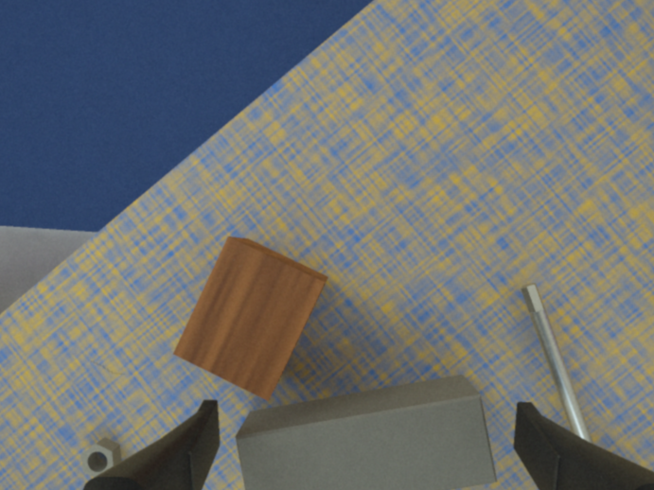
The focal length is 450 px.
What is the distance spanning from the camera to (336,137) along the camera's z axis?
7.30 inches

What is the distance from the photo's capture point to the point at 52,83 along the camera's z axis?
95.2 centimetres

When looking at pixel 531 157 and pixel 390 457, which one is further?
pixel 531 157

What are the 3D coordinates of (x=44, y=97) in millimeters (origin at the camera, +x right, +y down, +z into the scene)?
(-601, -313, 952)

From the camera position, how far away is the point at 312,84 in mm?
186

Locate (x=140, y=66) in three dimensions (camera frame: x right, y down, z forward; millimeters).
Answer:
(-392, -375, 943)

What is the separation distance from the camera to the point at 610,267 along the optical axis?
180 millimetres

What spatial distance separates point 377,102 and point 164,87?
88.1 centimetres

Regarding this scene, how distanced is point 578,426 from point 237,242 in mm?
143

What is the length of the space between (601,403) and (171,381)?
6.91 inches

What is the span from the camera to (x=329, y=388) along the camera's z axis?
18.5 centimetres

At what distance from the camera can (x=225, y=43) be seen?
0.94 m

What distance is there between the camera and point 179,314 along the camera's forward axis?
0.19m

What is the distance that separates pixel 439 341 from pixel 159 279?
0.391 feet

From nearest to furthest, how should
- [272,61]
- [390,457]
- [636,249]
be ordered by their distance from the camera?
[390,457], [636,249], [272,61]

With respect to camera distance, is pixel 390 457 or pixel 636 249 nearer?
pixel 390 457

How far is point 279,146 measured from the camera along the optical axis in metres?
0.19

